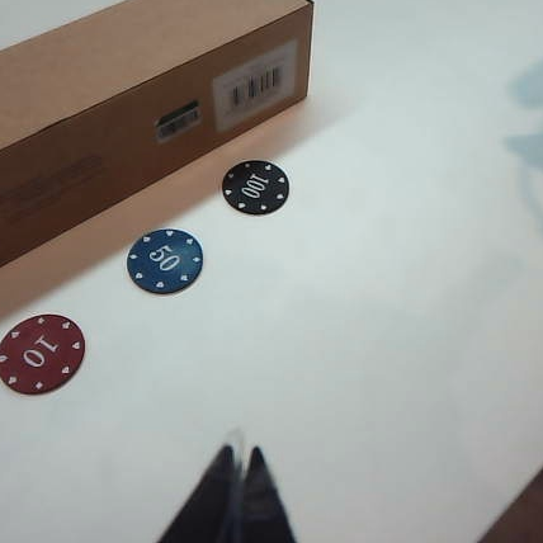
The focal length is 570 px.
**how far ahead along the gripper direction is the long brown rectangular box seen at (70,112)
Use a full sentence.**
The along-axis distance from the fingertips to the long brown rectangular box seen at (70,112) works out to 19.5 cm.

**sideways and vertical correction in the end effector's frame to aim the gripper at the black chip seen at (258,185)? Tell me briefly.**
Go 1.4 cm to the left and 5.4 cm down.

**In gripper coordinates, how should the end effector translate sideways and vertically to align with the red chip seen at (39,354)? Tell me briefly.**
Move 11.0 cm to the left and 9.6 cm down.

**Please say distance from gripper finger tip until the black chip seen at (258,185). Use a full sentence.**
The gap between the jaw tips and the black chip seen at (258,185) is about 24.7 cm.

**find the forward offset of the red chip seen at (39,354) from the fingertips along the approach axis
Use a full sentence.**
Along where the gripper points, the separation between its tips and the red chip seen at (39,354) is 14.2 cm.

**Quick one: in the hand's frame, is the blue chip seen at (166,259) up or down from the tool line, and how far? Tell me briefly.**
It's 7.5 cm down.

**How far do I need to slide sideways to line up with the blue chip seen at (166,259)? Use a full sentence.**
The side offset from the fingertips to the blue chip seen at (166,259) works out to 5.9 cm to the left.

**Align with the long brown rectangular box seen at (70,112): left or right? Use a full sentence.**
For alignment with the long brown rectangular box seen at (70,112), the direction of travel is left.

